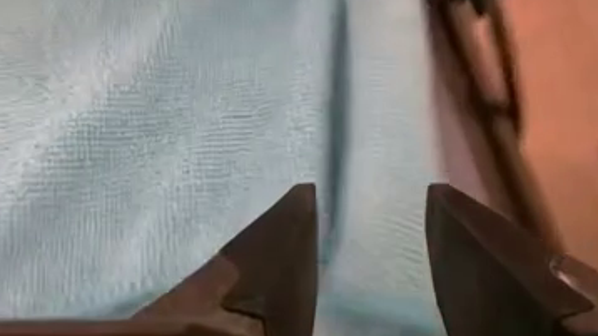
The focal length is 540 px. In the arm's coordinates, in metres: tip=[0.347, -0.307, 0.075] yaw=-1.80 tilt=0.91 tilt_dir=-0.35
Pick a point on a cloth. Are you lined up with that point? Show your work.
Cloth: at (69, 92)
Where the gripper would land if lowered straight down: (331, 277)
Offset right in the image ≈ -0.088 m
Offset up in the image ≈ 0.064 m
Image right, in the arm's axes = (cos(yaw), sin(yaw)) = (cos(-1.80), sin(-1.80)) = (-0.227, -0.974)
Image up, in the arm's axes = (-sin(yaw), cos(yaw)) = (0.974, -0.227)
Move = offset right × image right + offset up × image up = -0.088 × (-0.227, -0.974) + 0.064 × (0.974, -0.227) = (0.082, 0.071) m
New position = tip + move = (0.347, -0.307) + (0.082, 0.071) = (0.429, -0.236) m
Length of the move = √(0.082² + 0.071²) = 0.108 m
Lined up (within 0.02 m)? 0.108 ≥ 0.02, so no
